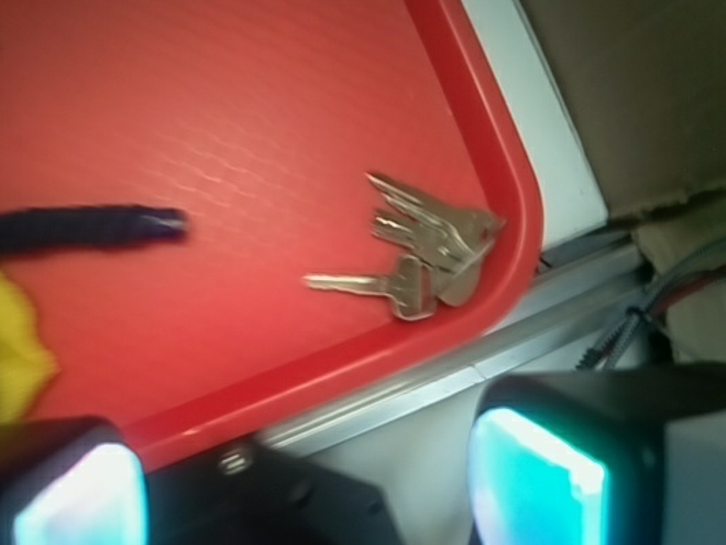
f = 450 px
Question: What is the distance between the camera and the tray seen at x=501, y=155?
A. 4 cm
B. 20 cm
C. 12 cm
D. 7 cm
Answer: B

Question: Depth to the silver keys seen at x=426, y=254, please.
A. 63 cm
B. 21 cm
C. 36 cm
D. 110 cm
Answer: B

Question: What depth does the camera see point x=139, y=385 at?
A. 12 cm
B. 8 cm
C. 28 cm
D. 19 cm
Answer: D

